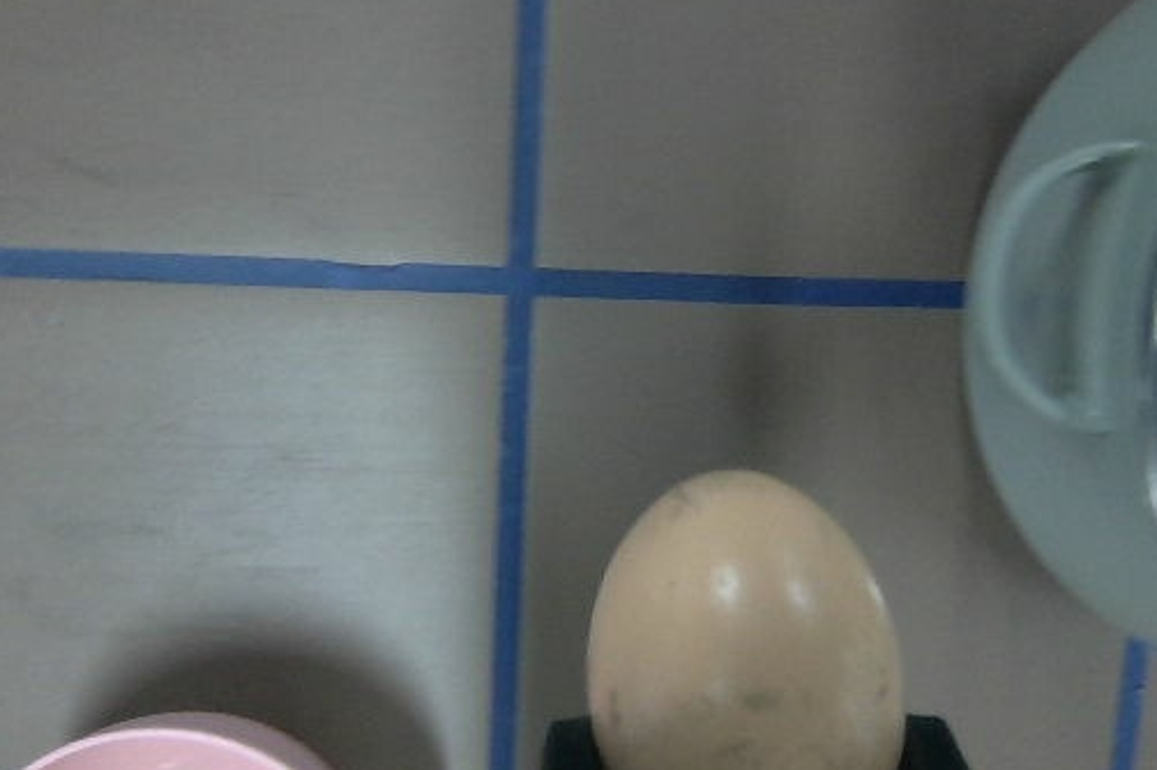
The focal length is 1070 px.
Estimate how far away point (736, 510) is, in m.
0.15
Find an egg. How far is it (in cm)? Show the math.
Pixel: (743, 655)
Edge pixels: (588, 690), (900, 690)
Apparent span = 900 − 588 = 312 px
Real span ≈ 4.3 cm
Distance = focal length × real span / apparent span = 1070 × 4.3 / 312 = 14.7 cm
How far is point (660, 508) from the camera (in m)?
0.16
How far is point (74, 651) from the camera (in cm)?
37.7
